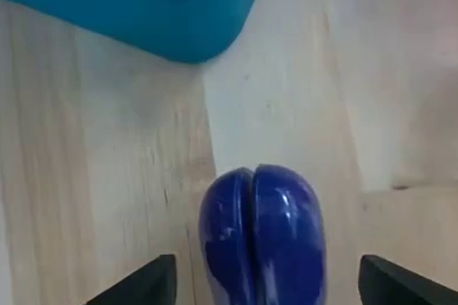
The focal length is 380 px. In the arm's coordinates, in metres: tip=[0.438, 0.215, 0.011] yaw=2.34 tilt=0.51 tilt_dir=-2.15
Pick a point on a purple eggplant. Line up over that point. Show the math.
Purple eggplant: pixel (262, 272)
Spot straight below the gripper: (278, 271)
Offset right in the picture ≈ -0.003 m
Offset up in the picture ≈ 0.000 m
Picture right, in the arm's axes = (cos(yaw), sin(yaw)) = (cos(2.34), sin(2.34)) = (-0.696, 0.718)
Picture up, in the arm's axes = (-sin(yaw), cos(yaw)) = (-0.718, -0.696)
Move = offset right * picture right + offset up * picture up = -0.003 * (-0.696, 0.718) + 0.000 * (-0.718, -0.696) = (0.002, -0.002) m
New position = tip + move = (0.438, 0.215) + (0.002, -0.002) = (0.440, 0.213) m
Length of the move = sqrt(0.002^2 + (-0.002)^2) = 0.003 m
Lined up before moving (within 0.02 m)? 0.003 < 0.02, so yes
